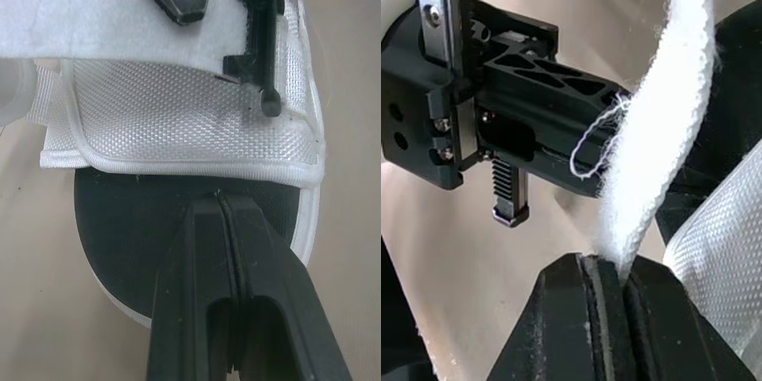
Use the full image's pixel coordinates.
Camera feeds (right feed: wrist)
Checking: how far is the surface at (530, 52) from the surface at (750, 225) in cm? 8.9 centimetres
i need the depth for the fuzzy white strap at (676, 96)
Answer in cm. 8.8 centimetres
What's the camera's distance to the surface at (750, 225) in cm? 10.9 centimetres
